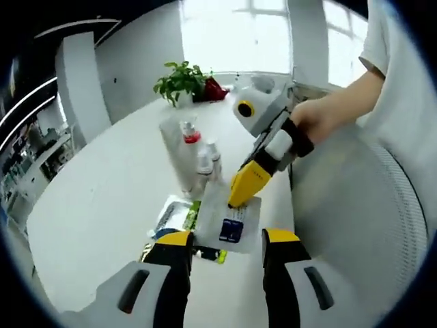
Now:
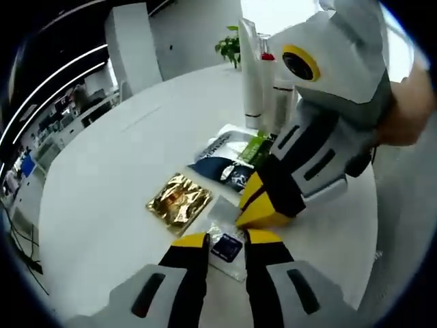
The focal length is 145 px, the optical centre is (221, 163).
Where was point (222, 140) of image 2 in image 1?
[169, 212]
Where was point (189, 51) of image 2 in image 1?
[132, 83]
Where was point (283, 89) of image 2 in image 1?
[204, 174]
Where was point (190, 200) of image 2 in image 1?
hidden
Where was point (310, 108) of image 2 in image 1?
moved
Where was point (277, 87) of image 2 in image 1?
[199, 172]
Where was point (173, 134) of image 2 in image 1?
[132, 208]
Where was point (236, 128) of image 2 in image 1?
[177, 199]
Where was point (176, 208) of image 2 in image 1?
hidden
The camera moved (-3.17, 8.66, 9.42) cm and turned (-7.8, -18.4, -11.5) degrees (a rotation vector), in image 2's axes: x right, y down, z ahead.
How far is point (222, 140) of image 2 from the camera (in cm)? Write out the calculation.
Same point in image 1: (169, 212)
Lens distortion: too large to triangulate
Depth ≈ 23.0 cm
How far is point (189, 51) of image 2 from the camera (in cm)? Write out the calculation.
Same point in image 1: (132, 83)
Lens distortion: too large to triangulate
Depth ≈ 226.6 cm
